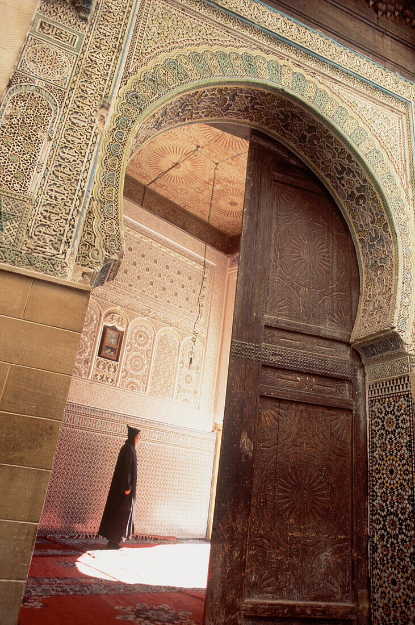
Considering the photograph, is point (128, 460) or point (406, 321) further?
point (128, 460)

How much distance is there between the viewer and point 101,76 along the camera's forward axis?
2.61 m

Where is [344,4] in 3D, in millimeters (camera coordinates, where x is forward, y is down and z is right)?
(3699, -2456, 1098)

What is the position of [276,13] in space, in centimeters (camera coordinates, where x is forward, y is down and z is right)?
(334, -215, 50)

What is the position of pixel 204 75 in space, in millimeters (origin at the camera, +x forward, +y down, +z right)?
(2920, -1495, -18)

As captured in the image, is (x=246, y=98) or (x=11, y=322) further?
(x=246, y=98)

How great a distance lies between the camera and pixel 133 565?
4172 mm

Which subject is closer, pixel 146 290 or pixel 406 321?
pixel 406 321

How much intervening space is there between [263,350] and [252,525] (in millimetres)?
1007

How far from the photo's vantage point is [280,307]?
10.1 ft

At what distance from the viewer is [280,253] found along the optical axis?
321cm

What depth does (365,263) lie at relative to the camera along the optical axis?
132 inches

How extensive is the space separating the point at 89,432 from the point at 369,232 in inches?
158

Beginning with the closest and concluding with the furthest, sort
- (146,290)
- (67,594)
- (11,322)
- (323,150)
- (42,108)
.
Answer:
(11,322), (42,108), (67,594), (323,150), (146,290)

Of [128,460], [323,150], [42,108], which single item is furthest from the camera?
[128,460]

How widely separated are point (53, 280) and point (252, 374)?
132cm

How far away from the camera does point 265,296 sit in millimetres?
3045

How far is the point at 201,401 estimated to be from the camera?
691cm

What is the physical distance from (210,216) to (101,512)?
14.9 feet

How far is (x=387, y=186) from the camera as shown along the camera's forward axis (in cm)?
323

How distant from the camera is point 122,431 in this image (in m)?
5.92

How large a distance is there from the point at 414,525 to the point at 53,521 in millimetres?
3981

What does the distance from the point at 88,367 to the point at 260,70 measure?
158 inches
